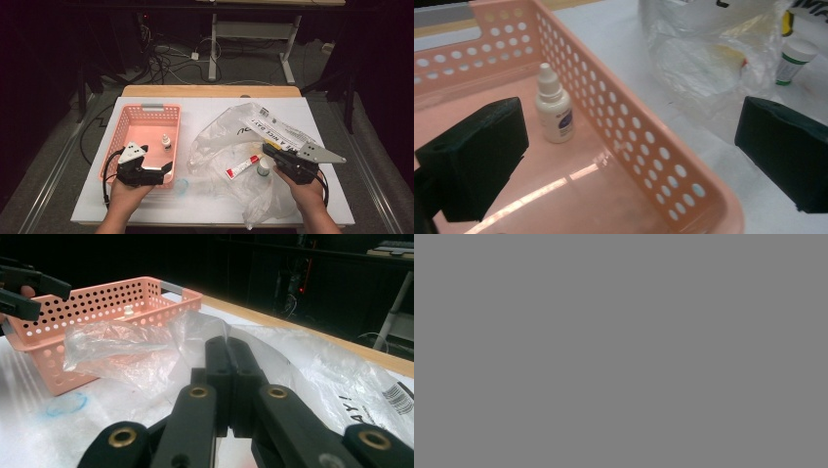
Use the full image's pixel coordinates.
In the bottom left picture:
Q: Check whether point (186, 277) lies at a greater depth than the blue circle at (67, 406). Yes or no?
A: yes
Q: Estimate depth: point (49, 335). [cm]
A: Somewhere near 44.5 cm.
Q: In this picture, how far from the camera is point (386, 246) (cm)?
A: I'd estimate 108.7 cm.
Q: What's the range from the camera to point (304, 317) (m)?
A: 1.932 m from the camera.
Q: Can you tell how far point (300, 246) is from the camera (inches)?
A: Point (300, 246) sits about 72.2 in away.
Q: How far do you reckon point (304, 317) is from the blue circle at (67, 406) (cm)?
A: Straight line: 195.2 cm.
